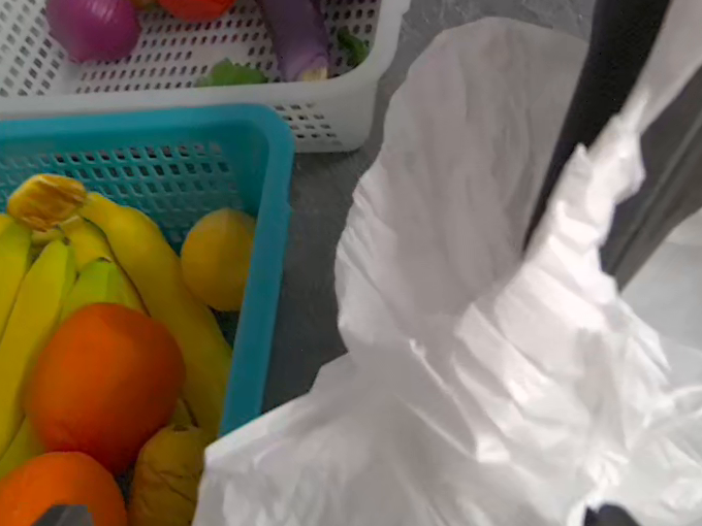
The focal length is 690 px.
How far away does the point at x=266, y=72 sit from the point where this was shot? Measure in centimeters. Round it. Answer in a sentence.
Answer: Looking through the camera, the point at x=266, y=72 is about 52 cm away.
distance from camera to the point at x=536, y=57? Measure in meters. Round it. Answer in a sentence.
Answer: The camera sees the point at x=536, y=57 at a depth of 0.15 m.
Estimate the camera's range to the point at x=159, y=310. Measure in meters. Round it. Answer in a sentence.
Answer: The distance from the camera to the point at x=159, y=310 is 0.42 m.
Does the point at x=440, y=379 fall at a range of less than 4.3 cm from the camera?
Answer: No.
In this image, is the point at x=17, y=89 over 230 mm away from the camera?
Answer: Yes.
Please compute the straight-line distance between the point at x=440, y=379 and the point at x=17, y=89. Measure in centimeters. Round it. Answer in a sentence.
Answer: The vector from the point at x=440, y=379 to the point at x=17, y=89 has a length of 53 cm.
